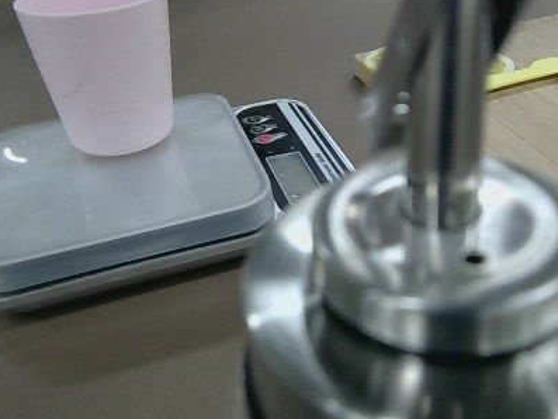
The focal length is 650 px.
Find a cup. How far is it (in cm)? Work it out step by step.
Pixel: (97, 31)
Opposite edges: (39, 70), (169, 62)
Span in pixels = sqrt((169 - 39)^2 + (70 - 62)^2) = 130 px
Physical span ≈ 6.5 cm
Distance = focal length * physical span / span in pixels = 650 * 6.5 / 130 = 32.5 cm
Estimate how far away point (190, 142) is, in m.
0.372
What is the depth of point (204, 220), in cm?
31.1
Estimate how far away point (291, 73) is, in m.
0.545
